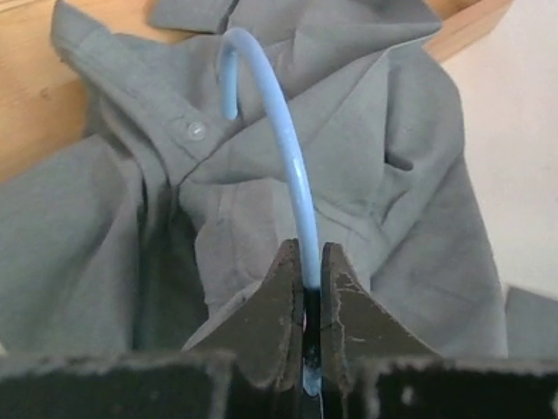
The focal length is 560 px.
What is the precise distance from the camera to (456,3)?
57.5cm

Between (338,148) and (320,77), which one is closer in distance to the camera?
(338,148)

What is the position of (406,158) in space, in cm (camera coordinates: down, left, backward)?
(-3.6, -9.1, -38.7)

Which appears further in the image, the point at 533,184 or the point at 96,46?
the point at 533,184

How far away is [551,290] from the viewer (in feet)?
1.449

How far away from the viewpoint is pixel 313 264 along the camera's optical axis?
124mm

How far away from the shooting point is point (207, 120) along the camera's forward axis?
1.144ft

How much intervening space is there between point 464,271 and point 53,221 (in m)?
0.255

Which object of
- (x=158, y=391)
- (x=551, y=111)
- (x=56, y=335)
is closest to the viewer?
(x=158, y=391)

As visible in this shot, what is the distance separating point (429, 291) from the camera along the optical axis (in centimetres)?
36.3

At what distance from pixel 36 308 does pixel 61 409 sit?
0.282m

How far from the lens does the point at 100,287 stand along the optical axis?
0.292 meters

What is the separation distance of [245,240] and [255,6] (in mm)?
258

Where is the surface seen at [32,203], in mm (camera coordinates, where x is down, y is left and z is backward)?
(-4, 132, -308)

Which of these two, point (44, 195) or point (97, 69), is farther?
point (97, 69)

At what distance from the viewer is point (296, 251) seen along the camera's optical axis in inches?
5.34

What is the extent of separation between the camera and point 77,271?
30.1cm

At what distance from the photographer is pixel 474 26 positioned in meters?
0.522

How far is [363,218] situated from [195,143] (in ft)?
0.400

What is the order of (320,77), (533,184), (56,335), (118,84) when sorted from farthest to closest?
(533,184) → (320,77) → (118,84) → (56,335)

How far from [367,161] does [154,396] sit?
1.095 ft

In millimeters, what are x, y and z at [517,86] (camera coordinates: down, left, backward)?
(-128, -249, -555)
